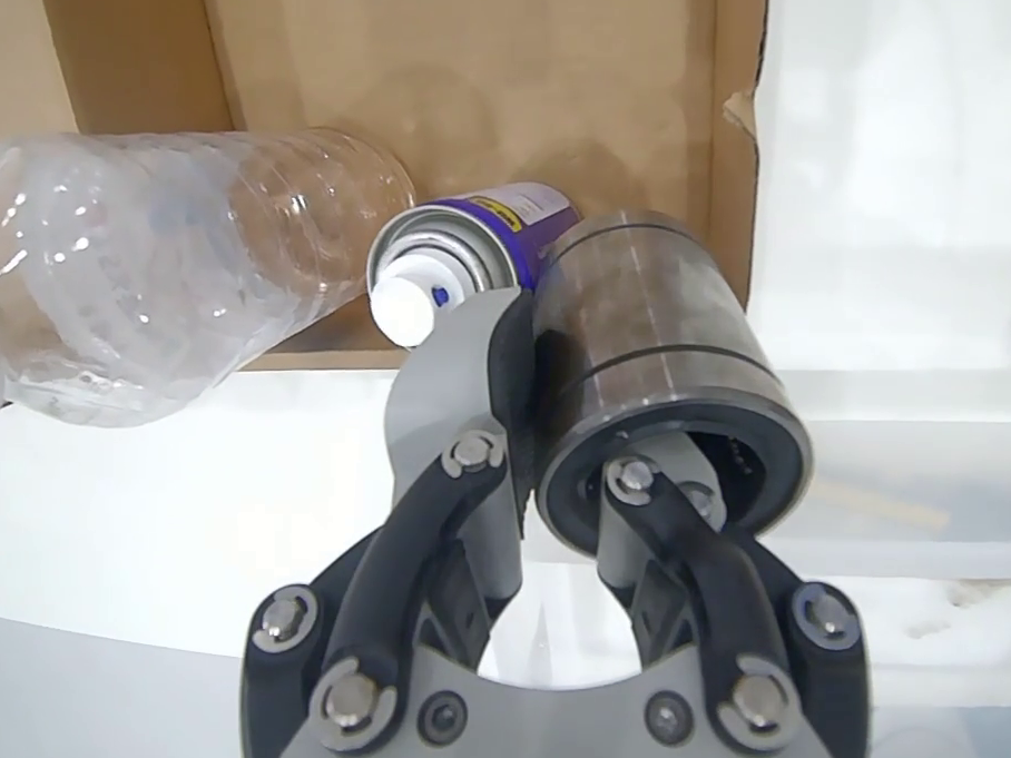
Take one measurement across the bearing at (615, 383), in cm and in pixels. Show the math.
True span ≈ 5.3 cm
Edge pixels: (531, 395), (769, 364)
Span in pixels = √((769 - 531)² + (395 - 364)²) = 240 px
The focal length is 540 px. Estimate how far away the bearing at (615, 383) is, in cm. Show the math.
Distance from the camera = focal length × true span / span in pixels = 540 × 5.3 / 240 = 11.9 cm
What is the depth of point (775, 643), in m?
0.068
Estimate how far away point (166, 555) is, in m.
0.345
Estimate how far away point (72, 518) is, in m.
0.344
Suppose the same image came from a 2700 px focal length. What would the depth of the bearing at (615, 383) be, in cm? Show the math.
Distance from the camera = focal length × true span / span in pixels = 2700 × 5.3 / 240 = 59.6 cm
